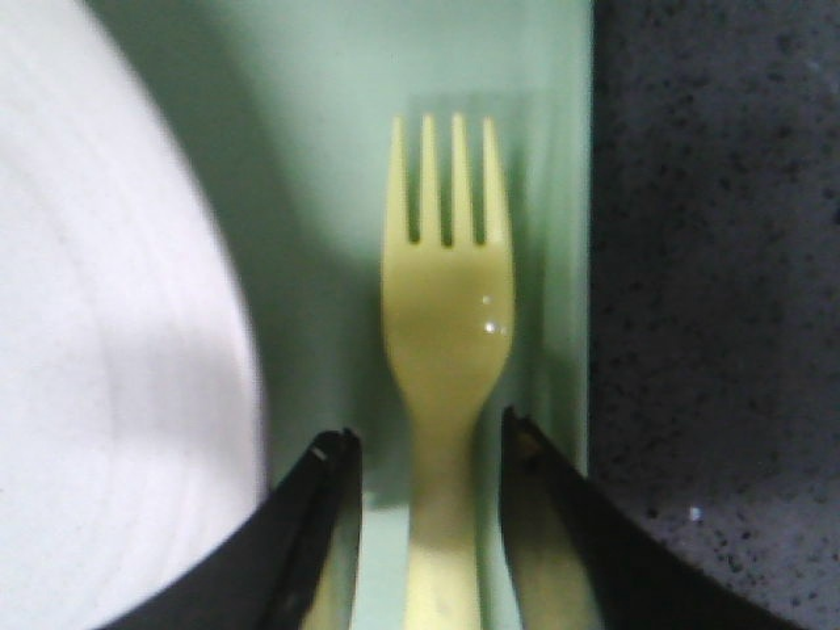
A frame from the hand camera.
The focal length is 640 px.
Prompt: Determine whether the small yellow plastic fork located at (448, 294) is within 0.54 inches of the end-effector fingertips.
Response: no

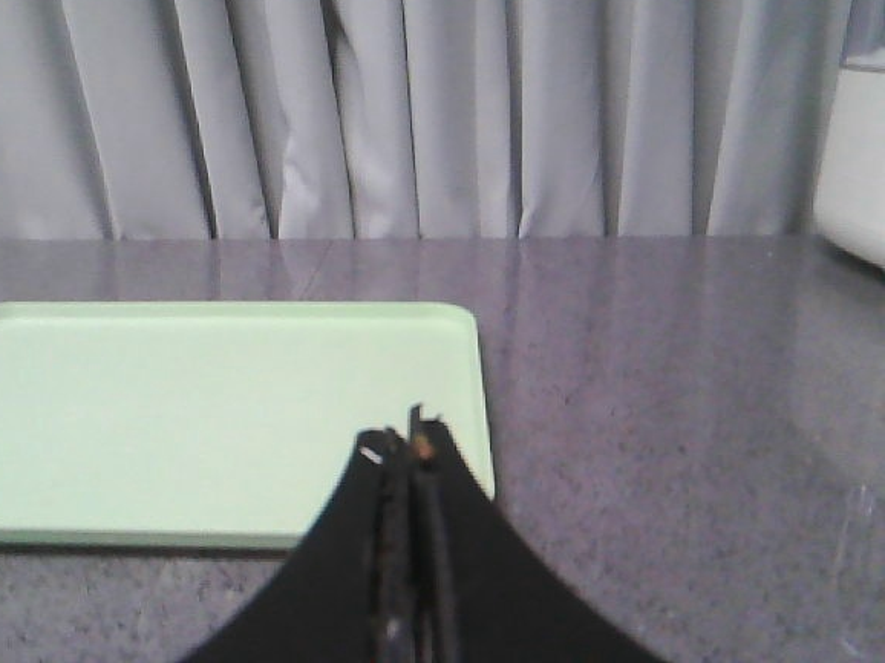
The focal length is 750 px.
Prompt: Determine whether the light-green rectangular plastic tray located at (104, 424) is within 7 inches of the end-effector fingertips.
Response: no

